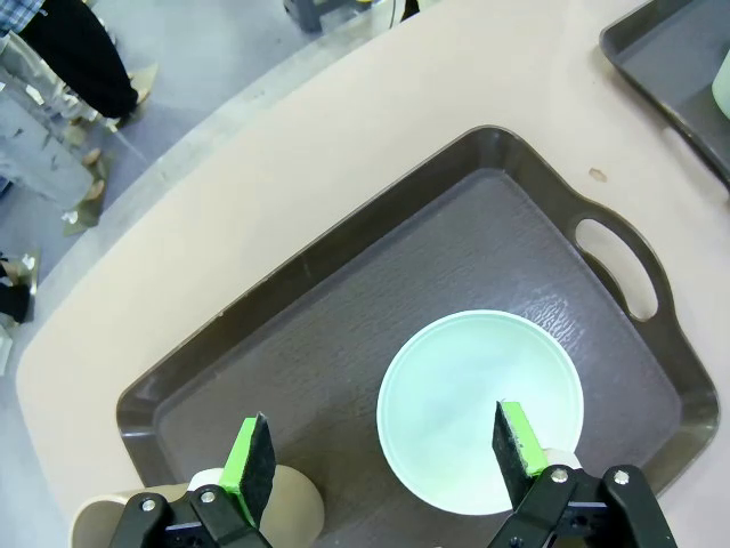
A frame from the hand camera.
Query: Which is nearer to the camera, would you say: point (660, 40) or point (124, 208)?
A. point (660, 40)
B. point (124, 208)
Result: A
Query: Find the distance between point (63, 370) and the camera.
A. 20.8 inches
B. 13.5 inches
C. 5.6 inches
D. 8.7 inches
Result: B
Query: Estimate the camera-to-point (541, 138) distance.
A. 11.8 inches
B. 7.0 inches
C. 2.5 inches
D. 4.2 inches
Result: A
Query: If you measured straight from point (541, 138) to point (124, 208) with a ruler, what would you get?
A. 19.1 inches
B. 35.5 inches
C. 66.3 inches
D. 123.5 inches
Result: C
